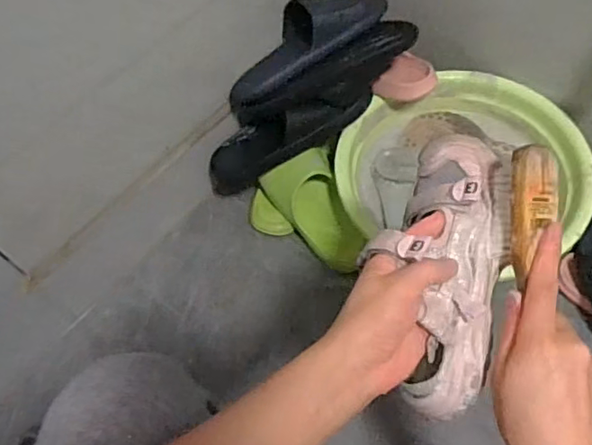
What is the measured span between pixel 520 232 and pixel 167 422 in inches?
11.22

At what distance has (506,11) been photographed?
2.705 ft

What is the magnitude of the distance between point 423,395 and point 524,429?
7.7 cm

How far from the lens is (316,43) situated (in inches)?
31.71

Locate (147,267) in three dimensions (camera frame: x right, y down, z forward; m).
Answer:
(-0.240, 0.073, 0.915)

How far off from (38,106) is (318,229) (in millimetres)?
441

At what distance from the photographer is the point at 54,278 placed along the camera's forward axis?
0.805 metres

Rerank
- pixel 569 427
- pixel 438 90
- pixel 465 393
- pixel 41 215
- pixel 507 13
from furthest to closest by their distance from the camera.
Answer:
pixel 438 90
pixel 507 13
pixel 41 215
pixel 465 393
pixel 569 427

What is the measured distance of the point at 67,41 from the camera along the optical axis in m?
0.616

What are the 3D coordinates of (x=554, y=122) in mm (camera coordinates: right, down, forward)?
(393, -152, 860)

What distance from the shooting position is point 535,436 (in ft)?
1.191

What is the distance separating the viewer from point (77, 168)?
0.731 m

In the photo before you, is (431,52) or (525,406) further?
(431,52)

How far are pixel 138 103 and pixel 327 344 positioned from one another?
1.598 feet

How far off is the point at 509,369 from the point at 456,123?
0.621 metres

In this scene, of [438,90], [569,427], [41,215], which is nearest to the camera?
[569,427]

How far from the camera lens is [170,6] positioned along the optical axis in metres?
0.683

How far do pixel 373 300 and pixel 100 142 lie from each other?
492 mm

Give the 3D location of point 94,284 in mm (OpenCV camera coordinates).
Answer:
(-309, 95, 870)

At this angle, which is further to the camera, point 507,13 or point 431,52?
point 431,52

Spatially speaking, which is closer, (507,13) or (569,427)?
(569,427)

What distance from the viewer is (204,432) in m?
0.366

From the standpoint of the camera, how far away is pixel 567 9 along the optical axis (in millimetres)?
759
